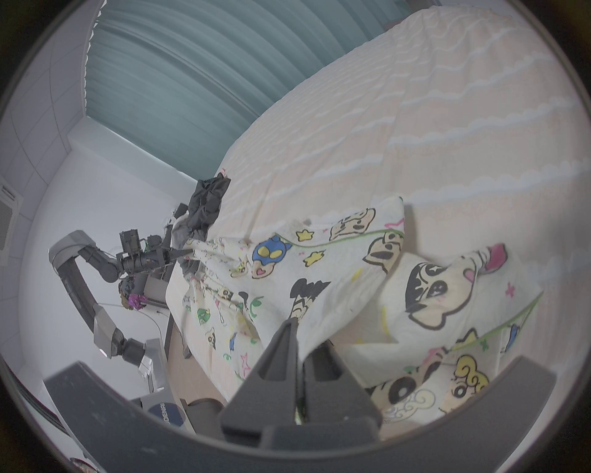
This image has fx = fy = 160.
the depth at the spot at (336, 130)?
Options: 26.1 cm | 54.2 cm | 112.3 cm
26.1 cm
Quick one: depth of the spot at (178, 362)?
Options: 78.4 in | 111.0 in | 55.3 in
55.3 in
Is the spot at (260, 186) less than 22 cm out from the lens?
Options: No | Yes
No
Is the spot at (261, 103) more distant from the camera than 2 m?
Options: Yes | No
No
